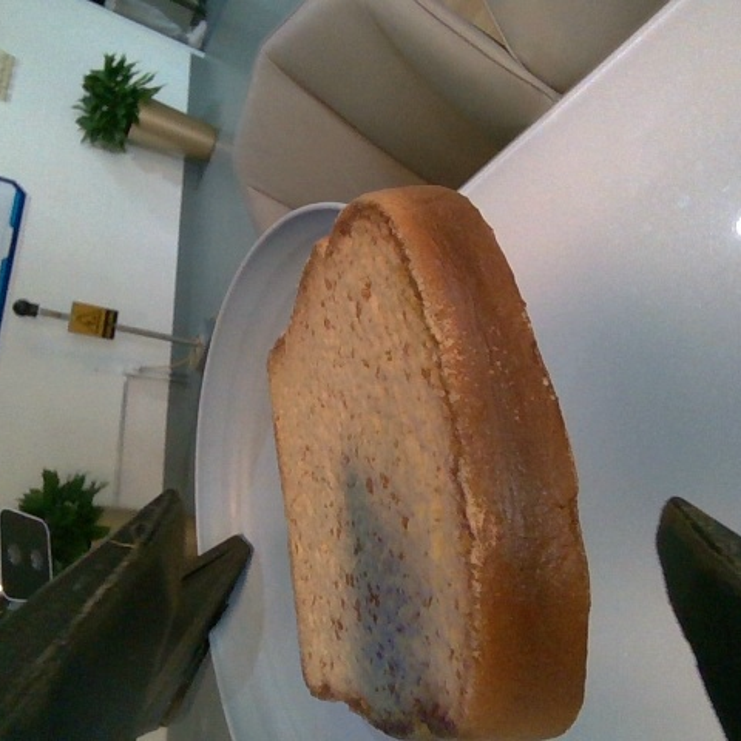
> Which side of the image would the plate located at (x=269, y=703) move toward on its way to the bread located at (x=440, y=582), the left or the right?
Right.
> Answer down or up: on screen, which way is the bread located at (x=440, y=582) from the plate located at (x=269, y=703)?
Up.
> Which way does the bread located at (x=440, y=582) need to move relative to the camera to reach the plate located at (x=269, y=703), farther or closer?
Farther.
